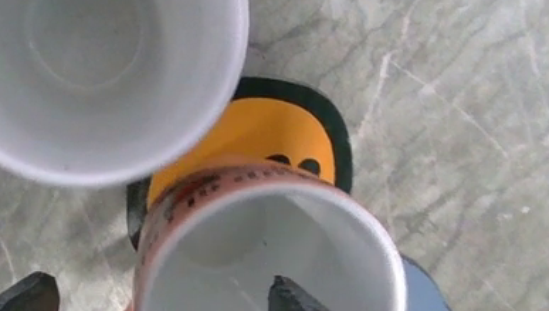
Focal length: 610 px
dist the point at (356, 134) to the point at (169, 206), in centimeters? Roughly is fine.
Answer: 10 centimeters
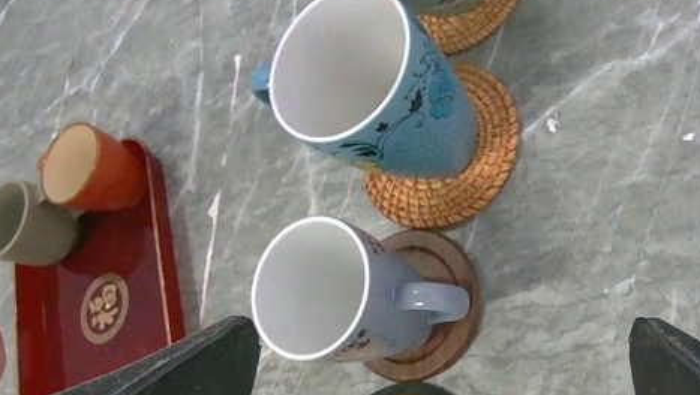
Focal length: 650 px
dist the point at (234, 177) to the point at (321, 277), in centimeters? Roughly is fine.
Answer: 18 centimeters
